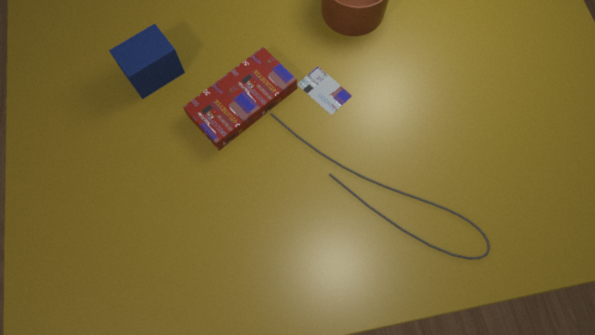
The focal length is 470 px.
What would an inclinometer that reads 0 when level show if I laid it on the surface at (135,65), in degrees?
1 degree
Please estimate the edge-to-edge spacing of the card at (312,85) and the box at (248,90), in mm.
6 millimetres
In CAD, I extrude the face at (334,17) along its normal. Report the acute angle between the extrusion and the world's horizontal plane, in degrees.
2 degrees
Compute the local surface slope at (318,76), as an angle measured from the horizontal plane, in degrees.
0 degrees
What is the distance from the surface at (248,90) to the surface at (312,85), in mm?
119 millimetres
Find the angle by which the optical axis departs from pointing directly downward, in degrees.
21 degrees
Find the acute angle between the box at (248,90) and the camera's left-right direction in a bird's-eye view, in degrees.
42 degrees
